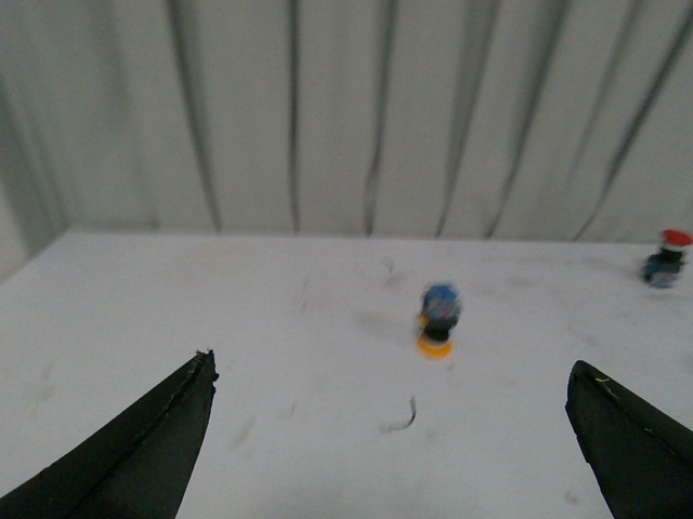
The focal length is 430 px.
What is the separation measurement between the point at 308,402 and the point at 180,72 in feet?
1.41

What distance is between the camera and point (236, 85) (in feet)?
1.78

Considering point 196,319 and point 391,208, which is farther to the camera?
point 391,208

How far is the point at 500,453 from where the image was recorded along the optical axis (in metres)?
0.37

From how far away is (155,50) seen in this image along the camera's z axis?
0.51m

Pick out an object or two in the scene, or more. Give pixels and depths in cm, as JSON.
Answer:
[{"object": "yellow button", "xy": [439, 320], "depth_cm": 43.7}]

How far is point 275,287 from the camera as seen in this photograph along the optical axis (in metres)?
0.57

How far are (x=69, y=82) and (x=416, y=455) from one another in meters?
0.60

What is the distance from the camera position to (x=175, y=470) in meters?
0.08

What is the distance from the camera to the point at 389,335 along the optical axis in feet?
1.62

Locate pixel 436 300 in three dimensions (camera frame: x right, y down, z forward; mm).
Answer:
(90, 34, 431)

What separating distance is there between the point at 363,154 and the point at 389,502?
0.43 meters

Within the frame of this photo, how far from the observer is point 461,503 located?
329 mm

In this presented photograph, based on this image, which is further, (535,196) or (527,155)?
(535,196)

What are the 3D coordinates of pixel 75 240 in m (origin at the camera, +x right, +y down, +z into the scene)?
(-0.419, -0.039, 0.661)

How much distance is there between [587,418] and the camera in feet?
0.30

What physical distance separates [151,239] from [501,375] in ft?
1.77

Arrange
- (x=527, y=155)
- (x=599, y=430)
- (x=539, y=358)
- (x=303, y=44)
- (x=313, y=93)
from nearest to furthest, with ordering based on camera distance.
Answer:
(x=599, y=430)
(x=539, y=358)
(x=303, y=44)
(x=313, y=93)
(x=527, y=155)
